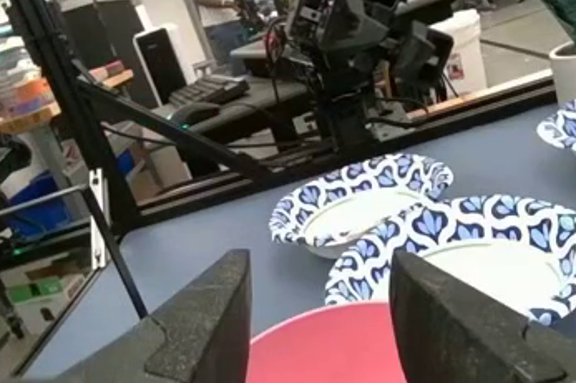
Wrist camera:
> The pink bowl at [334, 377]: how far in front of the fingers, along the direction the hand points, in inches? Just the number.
5.9
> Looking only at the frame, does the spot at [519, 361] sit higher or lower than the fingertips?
lower
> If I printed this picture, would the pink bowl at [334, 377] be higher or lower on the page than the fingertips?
lower
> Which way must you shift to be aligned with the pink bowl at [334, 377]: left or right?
right
